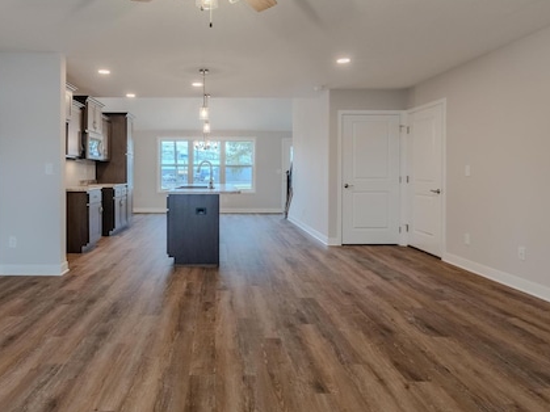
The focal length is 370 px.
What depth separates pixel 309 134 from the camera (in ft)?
23.1

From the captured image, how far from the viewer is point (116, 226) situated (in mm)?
6456

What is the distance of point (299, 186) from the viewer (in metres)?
7.94

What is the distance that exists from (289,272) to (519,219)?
90.7 inches

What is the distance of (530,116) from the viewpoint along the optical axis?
12.3 ft

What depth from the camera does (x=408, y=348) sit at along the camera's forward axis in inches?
99.8

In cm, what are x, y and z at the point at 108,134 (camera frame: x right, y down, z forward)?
(-348, -149, 711)

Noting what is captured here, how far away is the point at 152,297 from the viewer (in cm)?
327

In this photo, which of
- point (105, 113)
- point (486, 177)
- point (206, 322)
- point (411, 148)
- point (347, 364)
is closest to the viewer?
point (347, 364)

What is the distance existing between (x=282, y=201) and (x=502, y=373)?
8.25 m

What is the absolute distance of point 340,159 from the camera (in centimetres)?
585

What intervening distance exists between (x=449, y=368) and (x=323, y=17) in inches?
105

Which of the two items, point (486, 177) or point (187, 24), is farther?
point (486, 177)

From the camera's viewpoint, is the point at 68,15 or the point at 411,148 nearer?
the point at 68,15

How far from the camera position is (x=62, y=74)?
11.9 ft

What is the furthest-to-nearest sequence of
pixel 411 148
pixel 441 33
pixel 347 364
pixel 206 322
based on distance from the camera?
pixel 411 148 → pixel 441 33 → pixel 206 322 → pixel 347 364

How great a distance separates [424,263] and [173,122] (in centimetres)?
708

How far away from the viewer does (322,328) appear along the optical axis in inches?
109

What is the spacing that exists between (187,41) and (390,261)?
3.60 metres

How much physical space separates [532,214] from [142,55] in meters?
4.17

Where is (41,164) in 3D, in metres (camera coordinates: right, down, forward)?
(-2.53, -0.44, 3.61)

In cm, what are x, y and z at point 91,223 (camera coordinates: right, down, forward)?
(-269, 26, 502)
